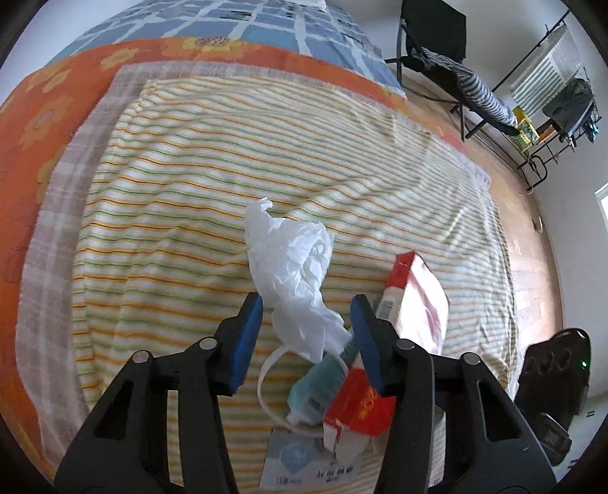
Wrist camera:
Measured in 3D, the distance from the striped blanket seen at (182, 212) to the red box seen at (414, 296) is 0.168 m.
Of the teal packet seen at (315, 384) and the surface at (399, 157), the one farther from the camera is the surface at (399, 157).
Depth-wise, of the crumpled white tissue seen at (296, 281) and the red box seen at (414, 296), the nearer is the crumpled white tissue.
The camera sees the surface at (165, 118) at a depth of 0.159 m.
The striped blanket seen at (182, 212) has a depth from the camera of 0.143 m.
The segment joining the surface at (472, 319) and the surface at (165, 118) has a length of 0.382 m.
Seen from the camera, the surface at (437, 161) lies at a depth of 0.293 m.
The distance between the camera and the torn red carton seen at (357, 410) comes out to 0.100 m.
